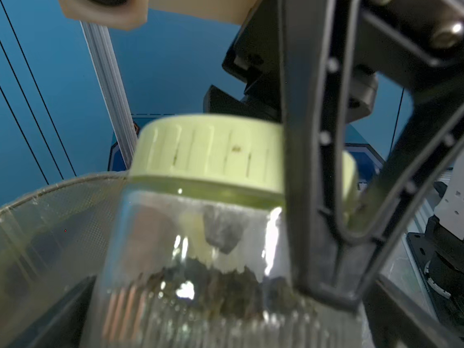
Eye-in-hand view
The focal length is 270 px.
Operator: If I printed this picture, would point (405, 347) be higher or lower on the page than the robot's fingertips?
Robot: lower
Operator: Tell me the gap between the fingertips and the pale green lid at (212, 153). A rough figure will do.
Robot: 2 in
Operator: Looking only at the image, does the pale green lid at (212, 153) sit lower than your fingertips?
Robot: no
